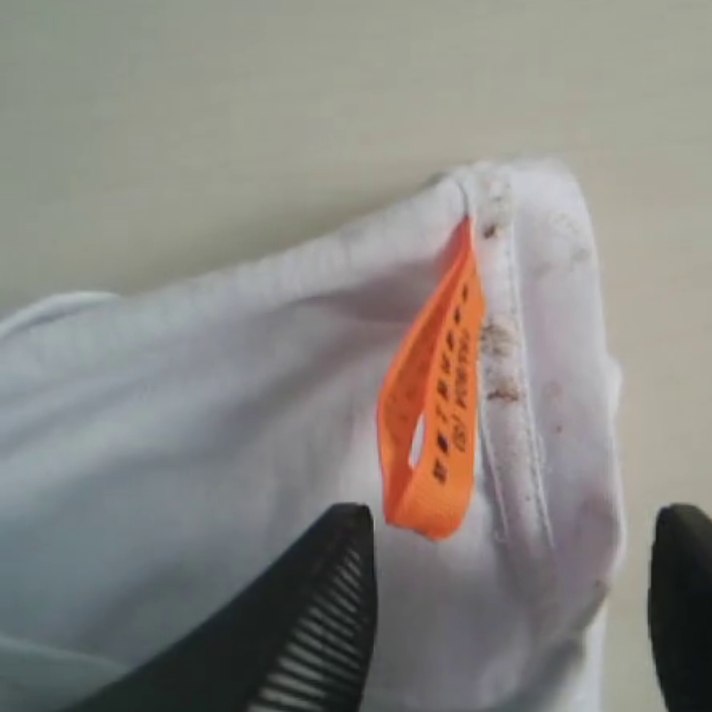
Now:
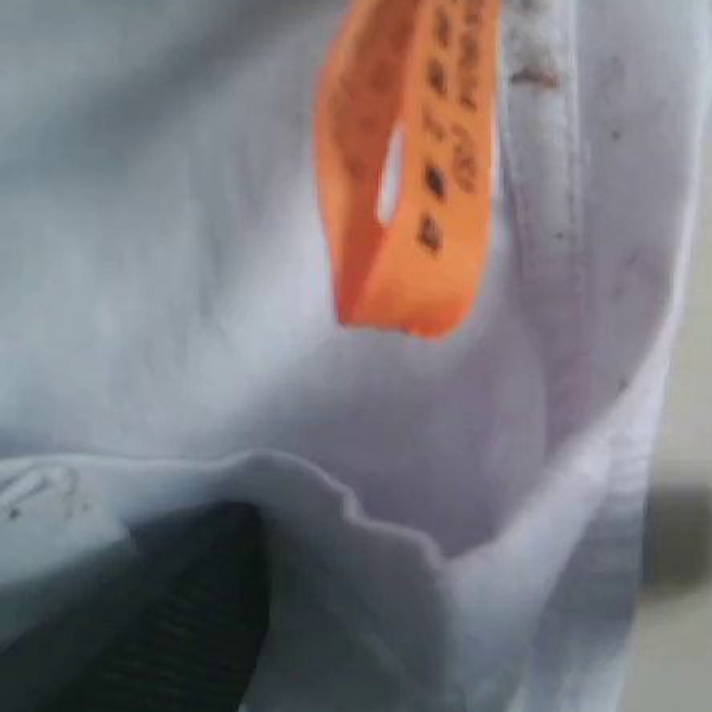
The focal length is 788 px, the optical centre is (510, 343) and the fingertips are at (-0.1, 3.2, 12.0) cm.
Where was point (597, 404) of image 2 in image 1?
[573, 611]
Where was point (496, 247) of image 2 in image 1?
[482, 512]
